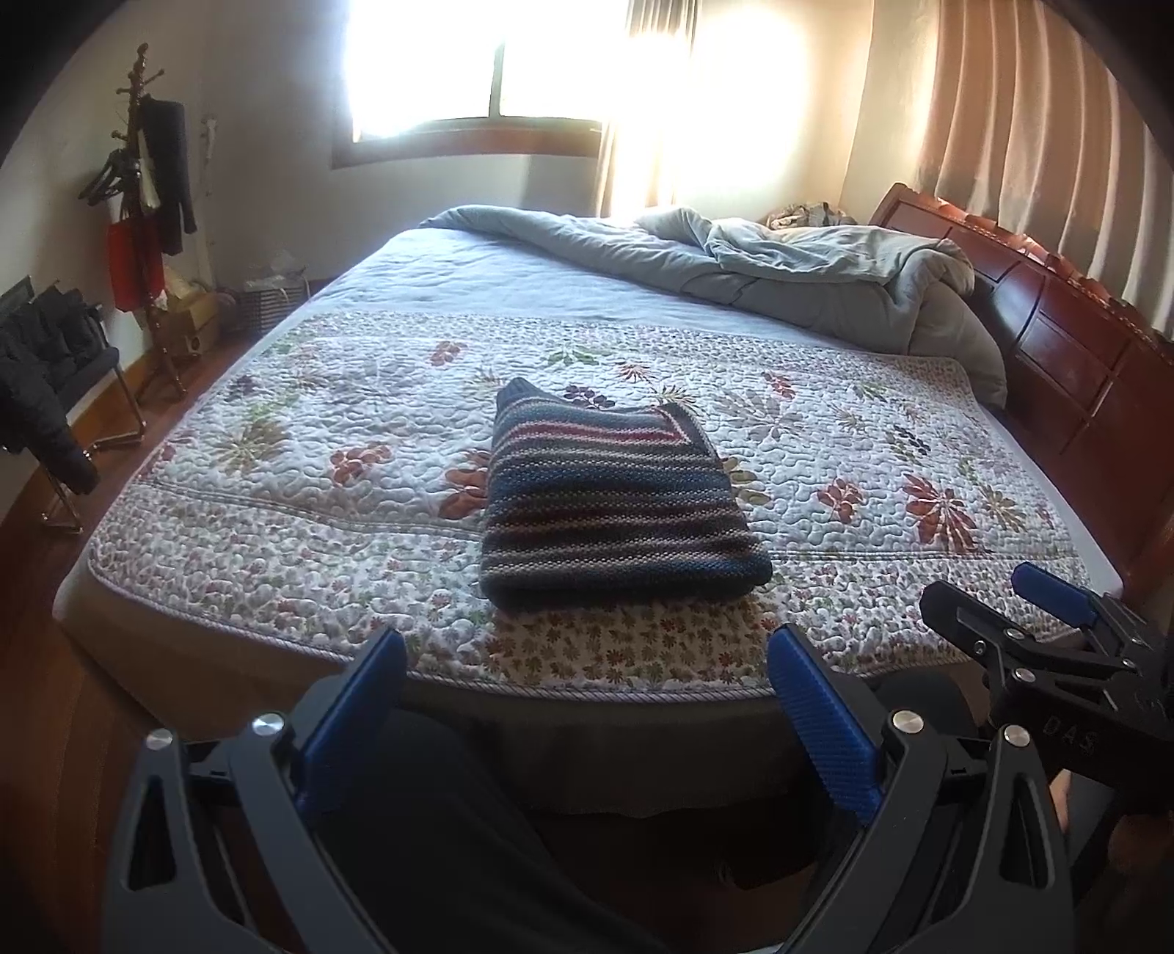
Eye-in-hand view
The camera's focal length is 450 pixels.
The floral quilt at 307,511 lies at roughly 41.4 centimeters from the camera.
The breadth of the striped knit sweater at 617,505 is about 23.1 centimeters.
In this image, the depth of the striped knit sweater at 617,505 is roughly 39.7 centimeters.
